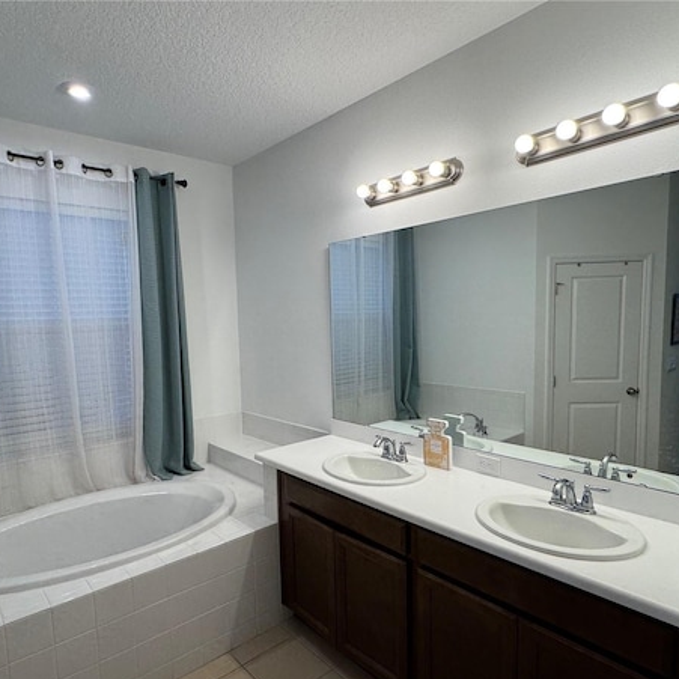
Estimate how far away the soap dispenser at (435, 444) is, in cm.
202.0
